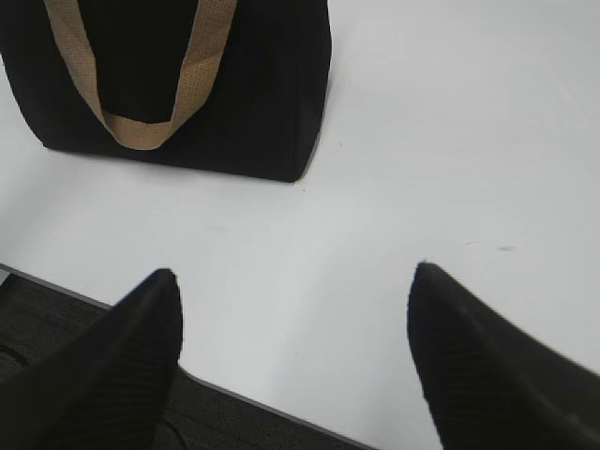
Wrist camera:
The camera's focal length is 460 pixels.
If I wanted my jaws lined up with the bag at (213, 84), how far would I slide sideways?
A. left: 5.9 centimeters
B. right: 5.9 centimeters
A.
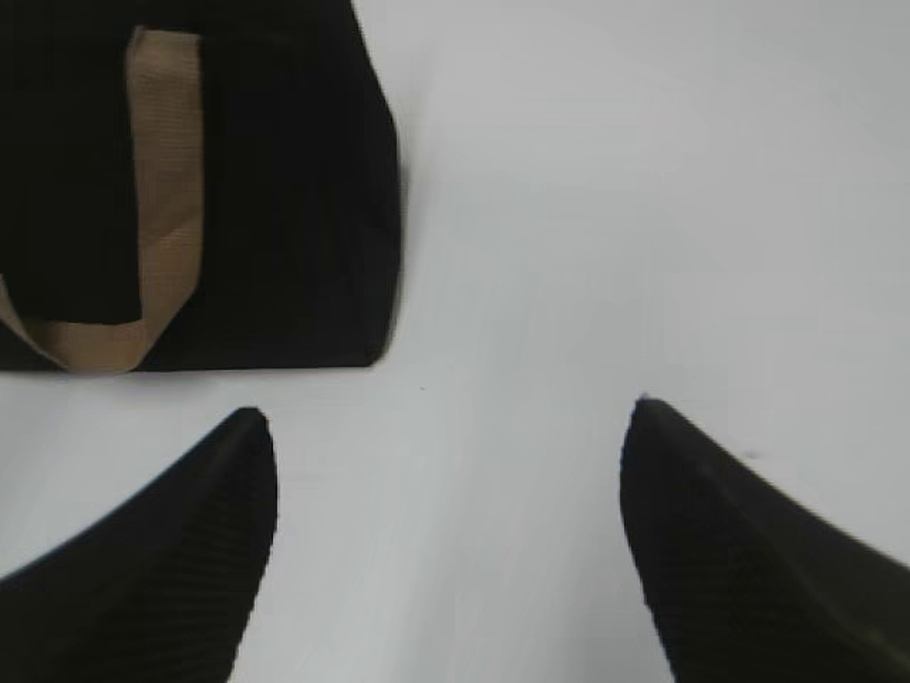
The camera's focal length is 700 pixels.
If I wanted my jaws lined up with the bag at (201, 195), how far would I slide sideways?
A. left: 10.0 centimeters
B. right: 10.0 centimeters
A.
